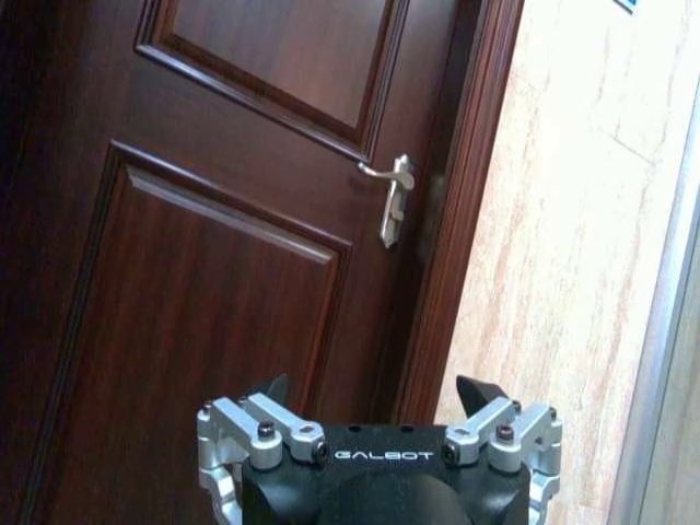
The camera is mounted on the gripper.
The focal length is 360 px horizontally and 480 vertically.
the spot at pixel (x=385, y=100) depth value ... 28 in.
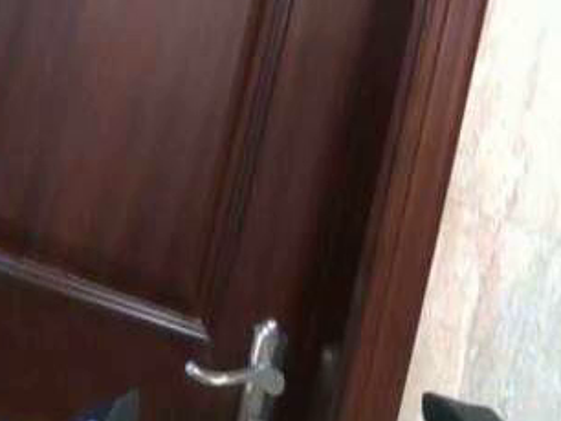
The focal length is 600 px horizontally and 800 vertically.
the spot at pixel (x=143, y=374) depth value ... 27 in.
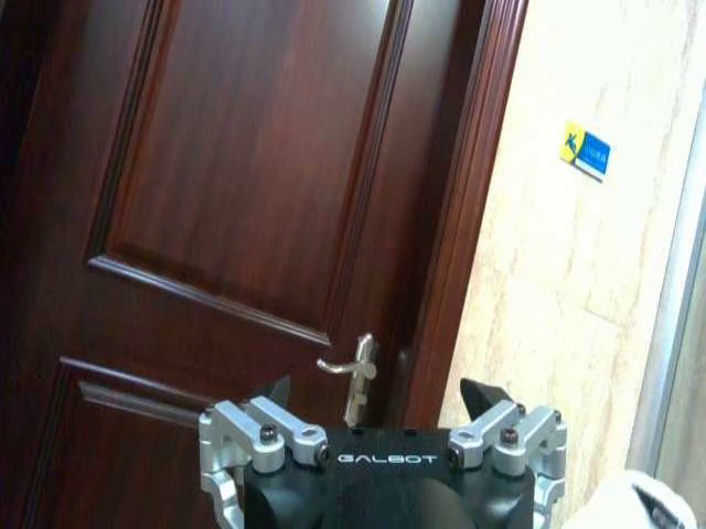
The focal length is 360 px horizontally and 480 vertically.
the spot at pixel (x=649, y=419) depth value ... 30 in.
